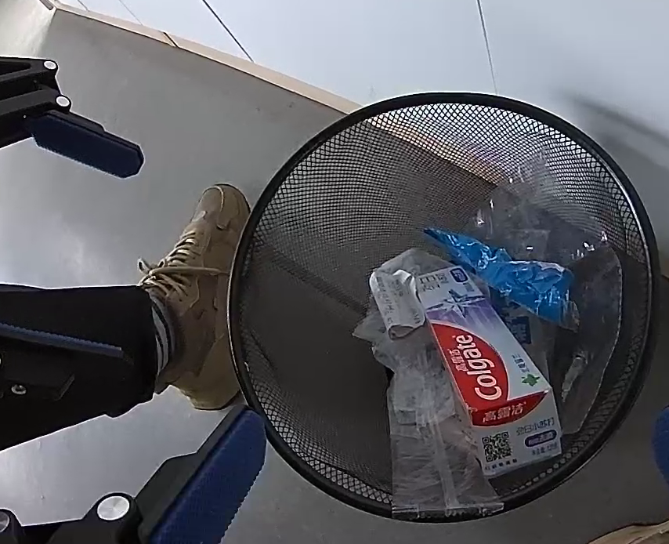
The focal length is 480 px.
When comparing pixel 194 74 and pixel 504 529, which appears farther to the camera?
pixel 194 74

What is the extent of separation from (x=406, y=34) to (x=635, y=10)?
139 millimetres

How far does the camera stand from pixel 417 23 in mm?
226

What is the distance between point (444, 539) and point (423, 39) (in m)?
0.464

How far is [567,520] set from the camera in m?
0.401

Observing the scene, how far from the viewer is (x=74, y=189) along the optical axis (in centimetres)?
91.9

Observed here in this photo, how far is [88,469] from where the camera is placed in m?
0.704

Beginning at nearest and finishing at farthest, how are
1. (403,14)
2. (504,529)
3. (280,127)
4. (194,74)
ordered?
1. (403,14)
2. (504,529)
3. (280,127)
4. (194,74)

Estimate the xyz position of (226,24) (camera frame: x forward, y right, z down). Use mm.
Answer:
(366, -101, -204)

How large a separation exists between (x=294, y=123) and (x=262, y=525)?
549mm

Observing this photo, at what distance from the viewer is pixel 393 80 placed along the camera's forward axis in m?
0.299

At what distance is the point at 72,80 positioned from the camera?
42.79 inches

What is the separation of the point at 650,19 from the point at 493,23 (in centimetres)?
7.8

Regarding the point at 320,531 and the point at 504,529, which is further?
the point at 320,531

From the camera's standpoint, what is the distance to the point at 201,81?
2.707 feet

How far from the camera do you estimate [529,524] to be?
0.416 m

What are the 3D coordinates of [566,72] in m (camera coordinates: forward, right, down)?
(0.183, 0.098, -0.090)

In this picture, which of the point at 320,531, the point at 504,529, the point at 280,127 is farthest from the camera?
the point at 280,127

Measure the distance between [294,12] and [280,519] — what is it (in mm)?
526

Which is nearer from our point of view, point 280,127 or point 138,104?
point 280,127

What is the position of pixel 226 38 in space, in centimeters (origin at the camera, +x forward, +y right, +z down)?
(39.9, -10.9, -20.7)

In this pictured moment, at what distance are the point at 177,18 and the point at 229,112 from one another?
0.350m

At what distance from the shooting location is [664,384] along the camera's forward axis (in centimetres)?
38.7
